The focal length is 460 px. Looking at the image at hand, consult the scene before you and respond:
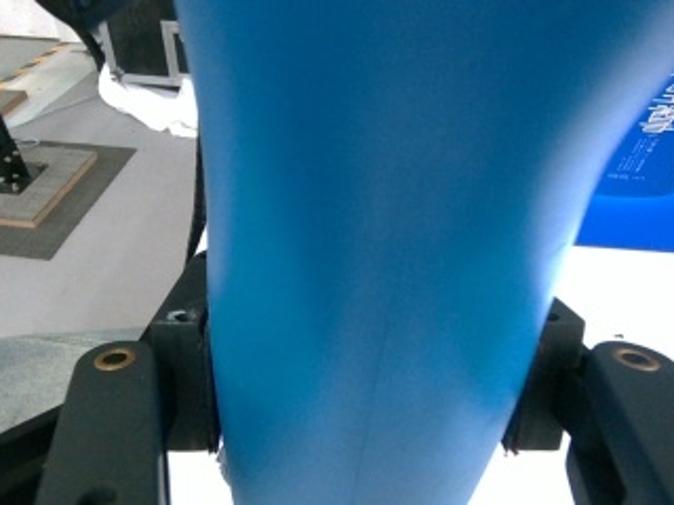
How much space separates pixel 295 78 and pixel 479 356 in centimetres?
4.4

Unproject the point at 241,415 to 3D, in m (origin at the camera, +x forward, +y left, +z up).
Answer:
(0.074, 0.016, -0.027)

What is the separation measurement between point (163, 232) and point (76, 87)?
4.192 ft

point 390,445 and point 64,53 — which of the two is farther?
point 64,53

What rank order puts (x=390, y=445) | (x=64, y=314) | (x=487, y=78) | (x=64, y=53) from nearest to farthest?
(x=487, y=78) < (x=390, y=445) < (x=64, y=314) < (x=64, y=53)

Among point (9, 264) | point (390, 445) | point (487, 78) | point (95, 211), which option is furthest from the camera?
point (95, 211)

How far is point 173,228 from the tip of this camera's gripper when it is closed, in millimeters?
1351

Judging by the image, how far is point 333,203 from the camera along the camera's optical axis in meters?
0.05

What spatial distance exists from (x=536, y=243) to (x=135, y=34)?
2179 mm

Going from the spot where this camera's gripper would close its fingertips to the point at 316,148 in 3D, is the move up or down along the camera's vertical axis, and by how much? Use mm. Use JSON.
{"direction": "up", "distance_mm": 19}

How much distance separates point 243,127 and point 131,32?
2170 millimetres

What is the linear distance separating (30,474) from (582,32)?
8.4cm

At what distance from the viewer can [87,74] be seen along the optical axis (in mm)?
2220

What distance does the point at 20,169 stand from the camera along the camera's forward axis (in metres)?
1.45

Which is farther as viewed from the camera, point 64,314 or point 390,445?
point 64,314

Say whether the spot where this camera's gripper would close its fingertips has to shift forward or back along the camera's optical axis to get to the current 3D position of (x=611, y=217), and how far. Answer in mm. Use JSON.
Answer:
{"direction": "forward", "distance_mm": 199}

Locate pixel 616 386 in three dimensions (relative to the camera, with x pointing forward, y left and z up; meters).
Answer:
(0.067, -0.039, -0.019)

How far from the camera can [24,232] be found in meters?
1.30

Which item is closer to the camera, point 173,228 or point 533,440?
point 533,440

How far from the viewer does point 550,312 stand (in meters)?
0.09

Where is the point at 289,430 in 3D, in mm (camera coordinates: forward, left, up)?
(70, 7, -28)

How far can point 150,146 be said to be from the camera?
67.82 inches

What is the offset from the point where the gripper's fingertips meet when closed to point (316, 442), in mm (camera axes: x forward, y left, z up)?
(-42, 3, -21)

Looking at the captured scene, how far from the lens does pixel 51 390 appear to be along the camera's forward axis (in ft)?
1.06

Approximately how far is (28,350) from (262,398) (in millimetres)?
368

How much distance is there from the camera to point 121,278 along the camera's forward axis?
1196mm

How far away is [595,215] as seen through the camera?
1.022 feet
